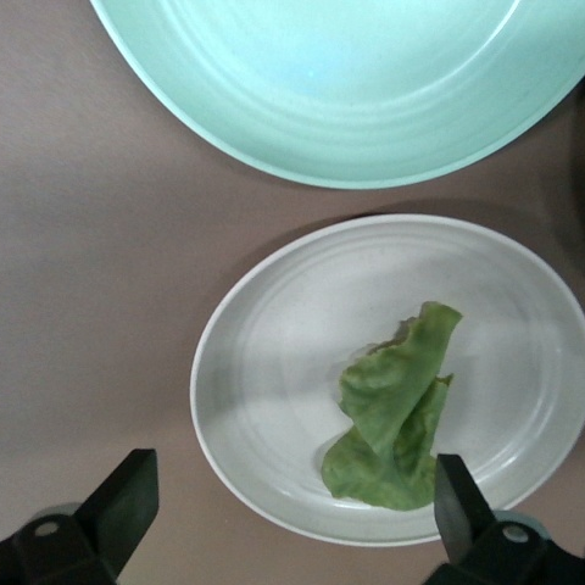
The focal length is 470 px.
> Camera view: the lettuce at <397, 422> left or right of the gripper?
right
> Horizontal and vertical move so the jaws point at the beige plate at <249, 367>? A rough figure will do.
left by 3 centimeters; up by 2 centimeters
